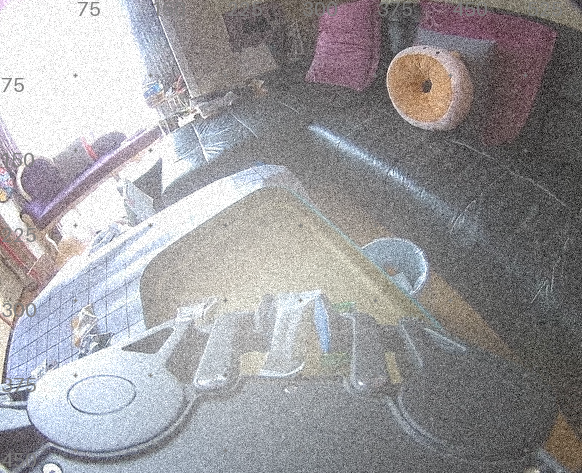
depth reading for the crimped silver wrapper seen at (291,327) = 0.7 feet
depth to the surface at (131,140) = 6.6 feet
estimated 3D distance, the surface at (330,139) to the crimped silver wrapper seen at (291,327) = 3.0 feet
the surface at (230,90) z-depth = 5.1 feet
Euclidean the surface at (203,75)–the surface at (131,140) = 3.0 feet
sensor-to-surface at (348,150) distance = 3.0 feet
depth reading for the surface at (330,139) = 3.3 feet
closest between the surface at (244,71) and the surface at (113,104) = The surface at (244,71)
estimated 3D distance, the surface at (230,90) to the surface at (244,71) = 1.2 feet
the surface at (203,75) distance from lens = 5.4 feet
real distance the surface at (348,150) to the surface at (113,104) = 8.2 feet
